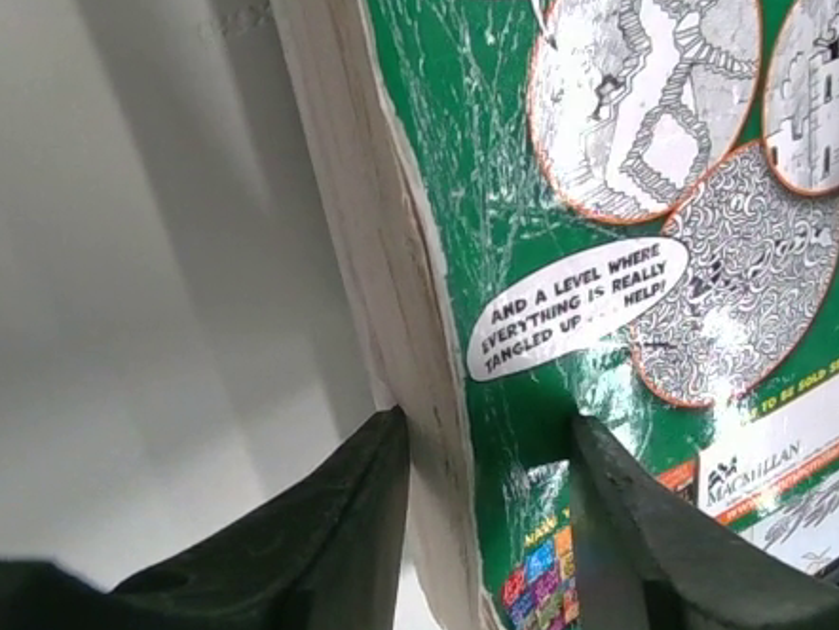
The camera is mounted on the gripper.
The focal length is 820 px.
- how much further forward from the gripper tips to the worn book seen at x=619, y=54
Use a full sentence.
- In the pointing direction, the distance still to close between the jaws and the worn book seen at x=619, y=54 is 28 mm.
- How much left-right adjustment before the fingers are lined up with the worn book seen at x=619, y=54? Use a full sentence.
- Measured left/right from the fingertips, the worn book seen at x=619, y=54 sits 20 mm to the right.
